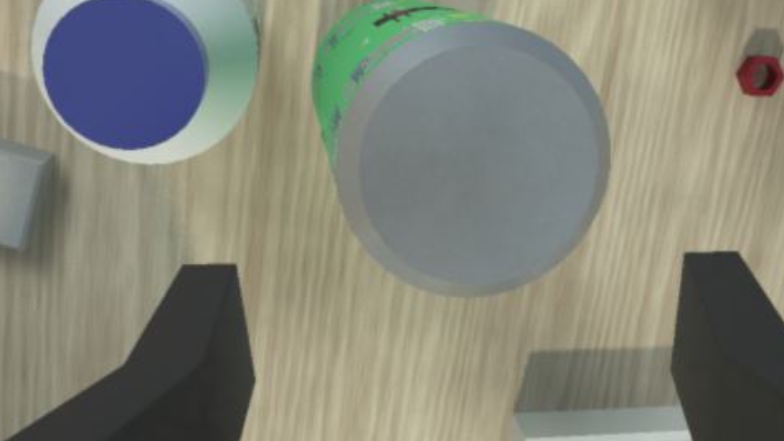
Can you confirm the jaws are lined up with the bottle seen at (147, 52) to within 1in?
(A) Yes
(B) No
Answer:
B
How far must the fingertips go to be at the can seen at (459, 146)?
(A) 1.1in
(B) 0.3in
(C) 2.0in
(D) 0.6in
Answer:
C
How much space is there between your fingertips and the nut seen at (769, 81)?
(A) 17.7in
(B) 8.9in
Answer:
B
distance left right from fingers to the surface at (47, 301)?
(A) right 5.0in
(B) left 5.0in
Answer:
B
